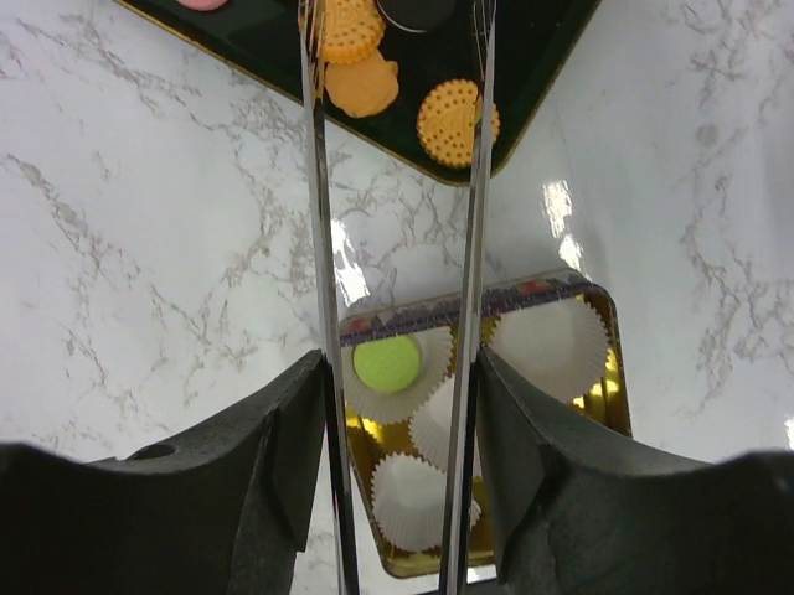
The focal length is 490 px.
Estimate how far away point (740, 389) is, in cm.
32.7
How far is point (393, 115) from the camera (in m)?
0.29
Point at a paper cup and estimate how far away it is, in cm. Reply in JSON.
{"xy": [410, 486], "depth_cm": 32.5}
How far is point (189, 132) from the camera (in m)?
0.30
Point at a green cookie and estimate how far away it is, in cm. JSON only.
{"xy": [387, 365], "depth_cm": 32.2}
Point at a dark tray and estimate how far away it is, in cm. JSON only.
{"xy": [252, 34], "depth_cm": 28.4}
